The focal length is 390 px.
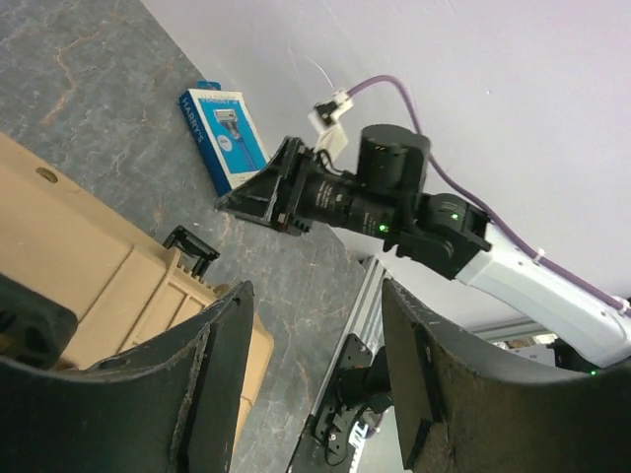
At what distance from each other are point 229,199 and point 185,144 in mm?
212

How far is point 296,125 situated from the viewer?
72.5cm

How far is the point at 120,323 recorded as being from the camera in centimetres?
26.0

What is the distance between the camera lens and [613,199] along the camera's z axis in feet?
2.015

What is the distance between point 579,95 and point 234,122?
20.77 inches

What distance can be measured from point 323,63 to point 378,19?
11.1 centimetres

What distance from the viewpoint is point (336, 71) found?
640 millimetres

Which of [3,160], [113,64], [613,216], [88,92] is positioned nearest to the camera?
[3,160]

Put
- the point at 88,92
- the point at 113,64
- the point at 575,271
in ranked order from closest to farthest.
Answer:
1. the point at 88,92
2. the point at 113,64
3. the point at 575,271

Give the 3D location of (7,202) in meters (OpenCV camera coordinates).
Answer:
(-0.204, -0.023, 0.248)

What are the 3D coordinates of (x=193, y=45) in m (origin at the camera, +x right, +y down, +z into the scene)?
(-0.231, -0.346, 0.692)

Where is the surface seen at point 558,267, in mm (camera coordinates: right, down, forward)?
(250, 32, 404)

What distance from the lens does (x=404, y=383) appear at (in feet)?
0.346

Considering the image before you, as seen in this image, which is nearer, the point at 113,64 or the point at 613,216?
the point at 113,64

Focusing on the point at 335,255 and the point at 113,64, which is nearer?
the point at 113,64

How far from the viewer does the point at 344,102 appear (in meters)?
0.439

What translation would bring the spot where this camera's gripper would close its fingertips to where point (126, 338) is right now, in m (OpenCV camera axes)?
(-0.129, 0.048, 0.109)

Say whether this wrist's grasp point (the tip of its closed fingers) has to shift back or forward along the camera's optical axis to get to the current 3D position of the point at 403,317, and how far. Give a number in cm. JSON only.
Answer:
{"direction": "back", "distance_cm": 4.3}

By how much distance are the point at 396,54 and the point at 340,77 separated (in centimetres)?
9.9

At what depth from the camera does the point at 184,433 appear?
7.4 cm

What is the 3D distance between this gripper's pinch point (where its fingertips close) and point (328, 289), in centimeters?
58.8

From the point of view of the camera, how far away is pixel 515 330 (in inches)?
30.43

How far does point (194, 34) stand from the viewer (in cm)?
68.1

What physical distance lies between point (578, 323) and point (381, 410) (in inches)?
12.28

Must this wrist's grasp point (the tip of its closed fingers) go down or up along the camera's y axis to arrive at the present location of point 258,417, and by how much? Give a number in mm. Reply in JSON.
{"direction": "down", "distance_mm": 231}

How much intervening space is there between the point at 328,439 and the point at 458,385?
60.7 cm
